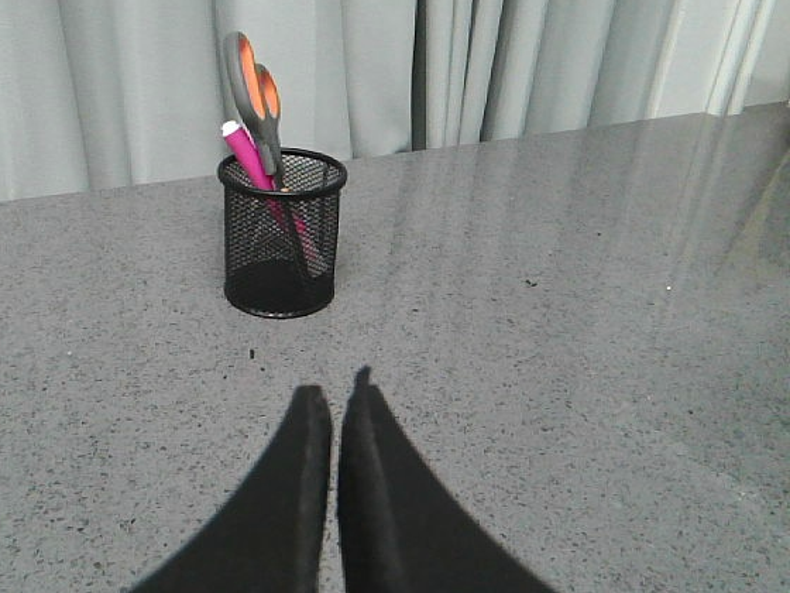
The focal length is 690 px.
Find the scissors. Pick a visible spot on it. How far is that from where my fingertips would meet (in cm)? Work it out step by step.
Where the fingertips would meet: pixel (336, 435), depth ~ 11.6 cm
Scissors: pixel (256, 92), depth ~ 47.7 cm
Ahead = object depth - fingertip depth = 47.7 - 11.6 = 36.1 cm
Right of the fingertips ~ -5.7 cm
Down from the fingertips ~ -13.2 cm
Total distance = sqrt(ahead**2 + right**2 + down**2) = sqrt(36.1**2 + (-5.7)**2 + (-13.2)**2) = 38.9 cm
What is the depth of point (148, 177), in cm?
67.3
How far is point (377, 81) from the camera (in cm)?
77.6
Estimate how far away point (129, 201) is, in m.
0.64
